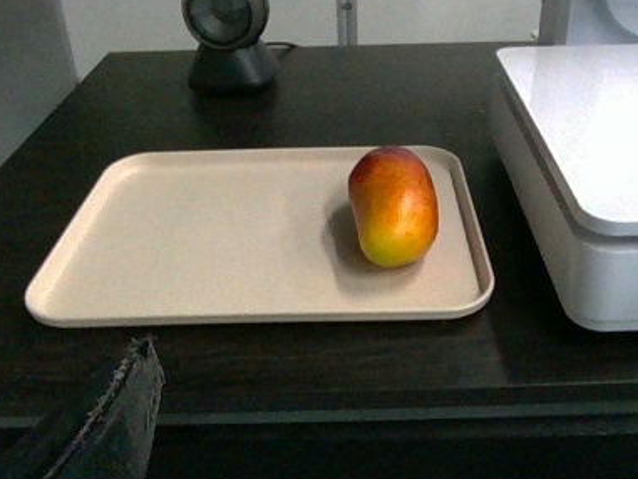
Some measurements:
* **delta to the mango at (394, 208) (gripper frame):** 0.011 m to the right, 0.160 m down and 0.298 m forward
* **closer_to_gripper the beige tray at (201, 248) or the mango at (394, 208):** the mango
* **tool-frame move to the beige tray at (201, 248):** 0.125 m to the left, 0.210 m down and 0.324 m forward
